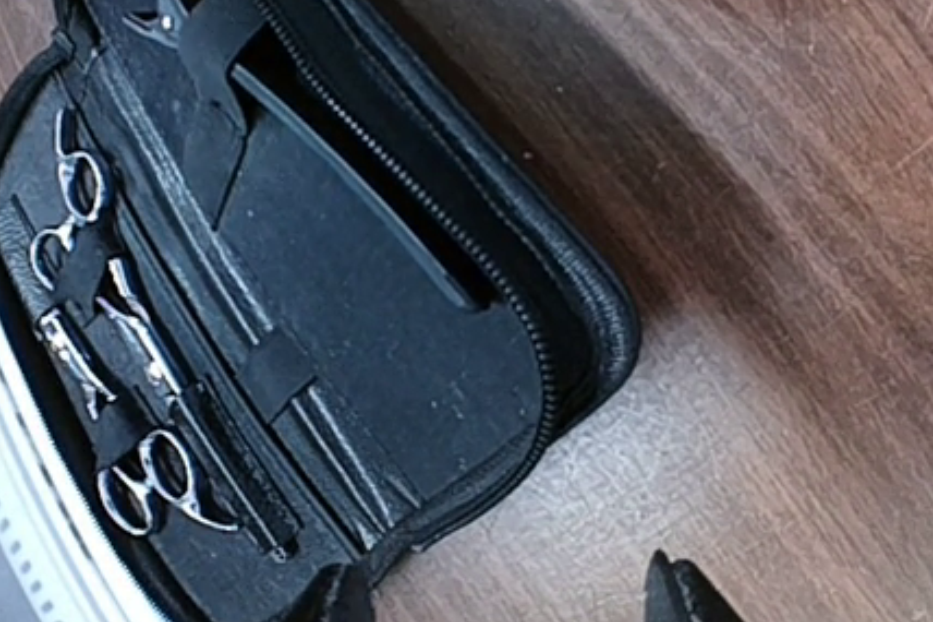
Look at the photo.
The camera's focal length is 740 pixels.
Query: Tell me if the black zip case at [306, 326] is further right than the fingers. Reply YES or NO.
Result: NO
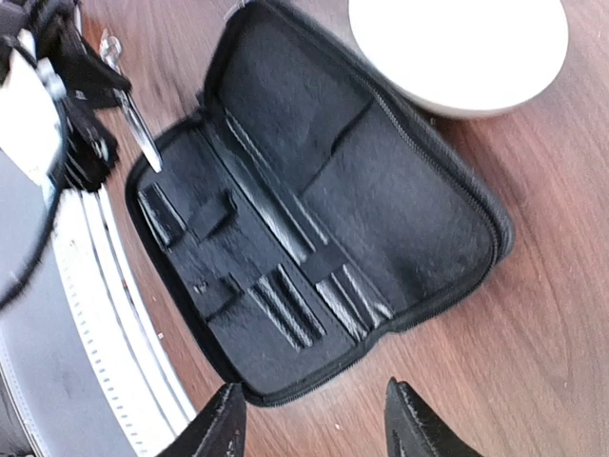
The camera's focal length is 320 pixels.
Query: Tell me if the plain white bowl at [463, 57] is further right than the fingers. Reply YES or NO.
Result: YES
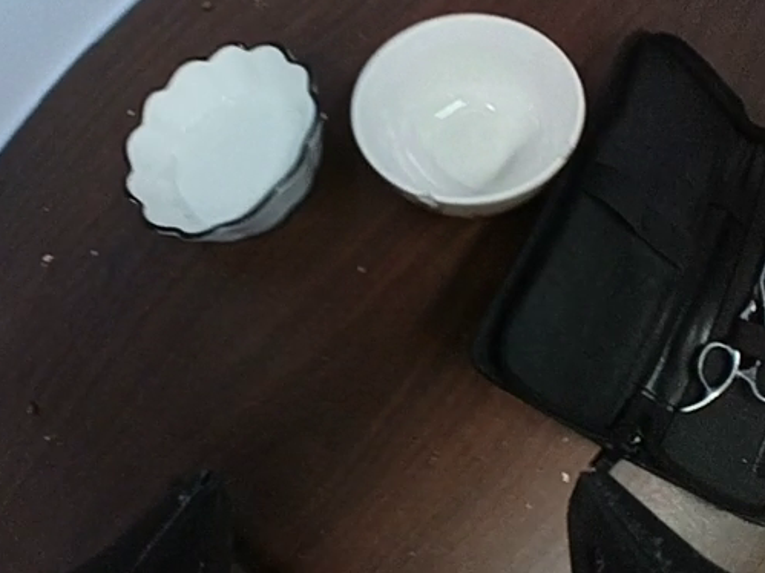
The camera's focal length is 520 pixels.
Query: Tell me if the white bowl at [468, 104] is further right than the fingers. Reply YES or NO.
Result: YES
